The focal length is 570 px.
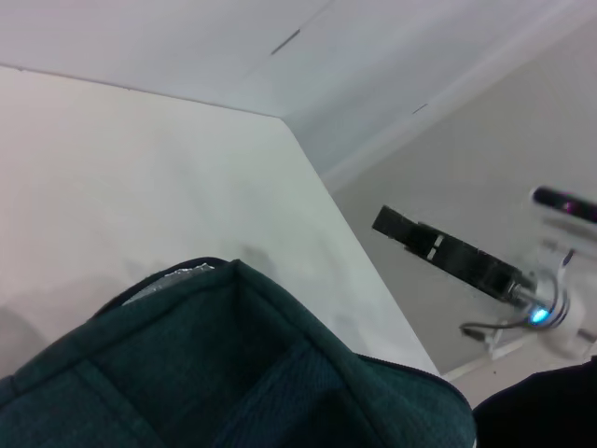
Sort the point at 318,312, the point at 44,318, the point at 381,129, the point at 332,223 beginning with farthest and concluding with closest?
the point at 381,129 → the point at 332,223 → the point at 318,312 → the point at 44,318

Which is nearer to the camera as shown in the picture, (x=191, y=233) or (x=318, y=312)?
(x=191, y=233)

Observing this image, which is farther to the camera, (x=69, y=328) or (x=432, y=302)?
(x=432, y=302)

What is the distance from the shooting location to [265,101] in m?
0.790

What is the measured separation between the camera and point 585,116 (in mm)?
1346

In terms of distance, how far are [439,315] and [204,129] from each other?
1.113 m

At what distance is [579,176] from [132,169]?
120.7cm

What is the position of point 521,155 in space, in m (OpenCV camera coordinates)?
(0.565, -0.176, 1.412)

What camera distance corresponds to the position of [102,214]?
1.494 feet

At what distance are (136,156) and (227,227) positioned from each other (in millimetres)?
121

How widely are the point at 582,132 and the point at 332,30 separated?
3.019ft

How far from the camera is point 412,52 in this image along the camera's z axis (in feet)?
2.969

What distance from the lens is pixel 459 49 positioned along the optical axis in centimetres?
100.7

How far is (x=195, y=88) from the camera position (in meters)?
0.651

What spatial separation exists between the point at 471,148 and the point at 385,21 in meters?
0.775

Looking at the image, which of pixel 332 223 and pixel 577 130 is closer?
pixel 332 223

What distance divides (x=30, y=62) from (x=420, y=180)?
117.9 centimetres

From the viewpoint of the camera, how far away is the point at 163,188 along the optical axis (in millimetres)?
543

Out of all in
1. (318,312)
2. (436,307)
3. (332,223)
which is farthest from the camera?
(436,307)

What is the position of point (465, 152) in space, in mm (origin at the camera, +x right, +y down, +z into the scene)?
(441, -189, 1452)

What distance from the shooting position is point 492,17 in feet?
3.060

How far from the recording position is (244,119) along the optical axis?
0.777 meters

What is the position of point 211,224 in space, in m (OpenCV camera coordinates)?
(-0.083, -0.002, 0.577)
